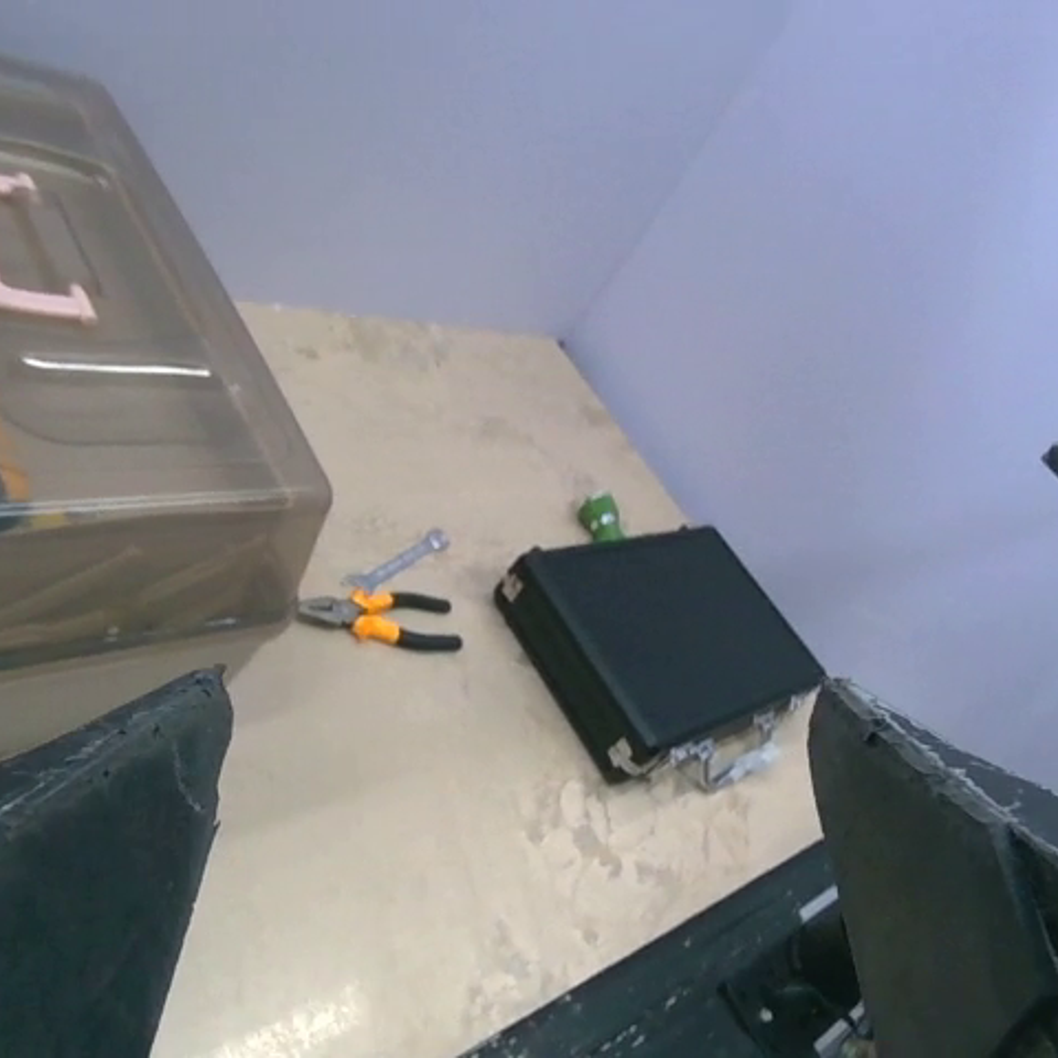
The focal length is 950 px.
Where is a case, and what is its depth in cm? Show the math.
Position in the image: (660, 642)
Edge pixels: (599, 543), (721, 737)
Size in the image = √((721 − 599)² + (737 − 543)²) = 229 px
True size ≈ 20.7 cm
Distance from the camera = focal length × true size ÷ size in the image = 950 × 20.7 ÷ 229 = 85.9 cm
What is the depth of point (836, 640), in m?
1.05
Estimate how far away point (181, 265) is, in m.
0.57
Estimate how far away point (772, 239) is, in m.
1.06
